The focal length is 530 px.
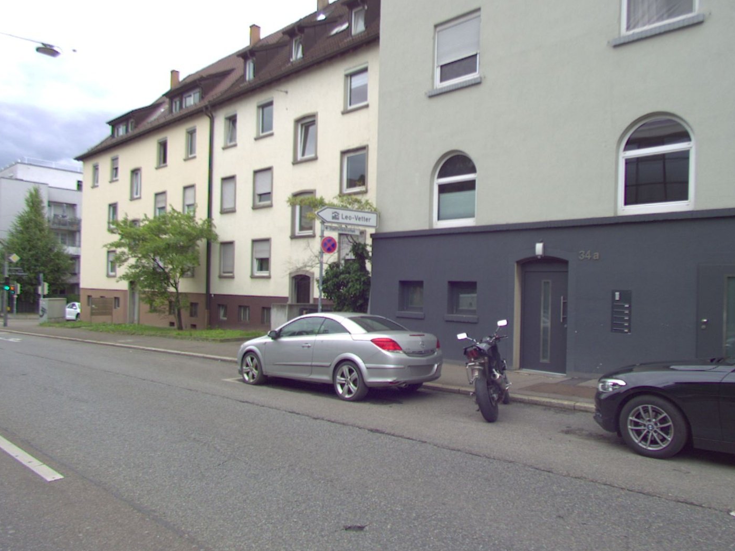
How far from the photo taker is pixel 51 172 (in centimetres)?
5712

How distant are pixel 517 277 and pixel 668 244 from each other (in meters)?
2.96

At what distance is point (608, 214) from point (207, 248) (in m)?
20.2

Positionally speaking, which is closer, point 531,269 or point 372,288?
point 531,269

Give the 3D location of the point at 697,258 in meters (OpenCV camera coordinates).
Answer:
(5.51, -0.27, 8.49)

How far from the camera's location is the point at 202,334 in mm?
24338

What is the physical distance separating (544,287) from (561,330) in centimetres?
92

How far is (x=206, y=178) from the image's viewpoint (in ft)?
85.5

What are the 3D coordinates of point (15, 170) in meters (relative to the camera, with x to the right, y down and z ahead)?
(-36.03, -10.45, 56.24)

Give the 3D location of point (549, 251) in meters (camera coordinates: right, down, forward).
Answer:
(3.64, -0.46, 10.32)

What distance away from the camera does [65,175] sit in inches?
2291

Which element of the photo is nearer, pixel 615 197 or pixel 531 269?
pixel 615 197

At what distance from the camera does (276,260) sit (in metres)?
21.8

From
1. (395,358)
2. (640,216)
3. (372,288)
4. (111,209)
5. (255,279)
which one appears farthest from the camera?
(111,209)

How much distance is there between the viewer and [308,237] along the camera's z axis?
20244 millimetres

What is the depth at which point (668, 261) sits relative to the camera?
28.8ft

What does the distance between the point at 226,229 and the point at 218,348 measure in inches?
327

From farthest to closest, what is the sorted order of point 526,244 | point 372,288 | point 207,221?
point 207,221 > point 372,288 > point 526,244

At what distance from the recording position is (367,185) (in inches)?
846

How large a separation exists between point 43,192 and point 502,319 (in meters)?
55.5

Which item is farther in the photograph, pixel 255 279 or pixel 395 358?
pixel 255 279

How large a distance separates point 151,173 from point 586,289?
26.8 m

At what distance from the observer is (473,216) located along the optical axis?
1201 cm
